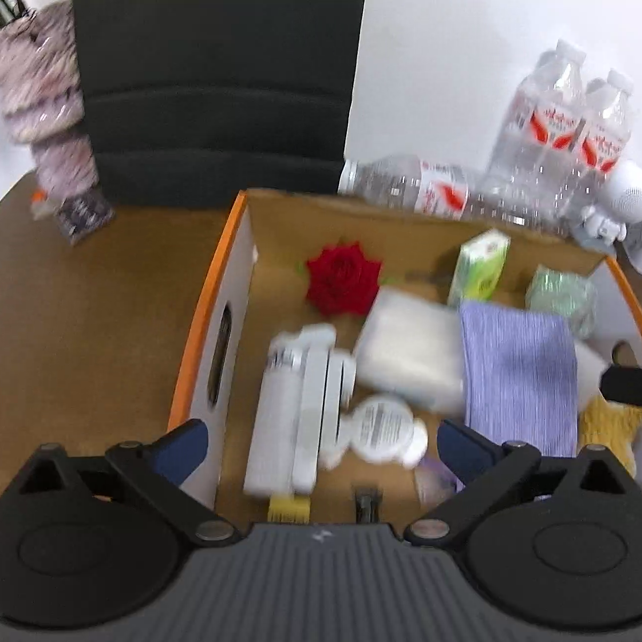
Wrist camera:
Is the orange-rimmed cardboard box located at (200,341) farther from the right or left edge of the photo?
Right.
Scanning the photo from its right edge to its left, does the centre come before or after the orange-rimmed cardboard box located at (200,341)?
Before.
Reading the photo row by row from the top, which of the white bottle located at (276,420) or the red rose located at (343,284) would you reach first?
The red rose.
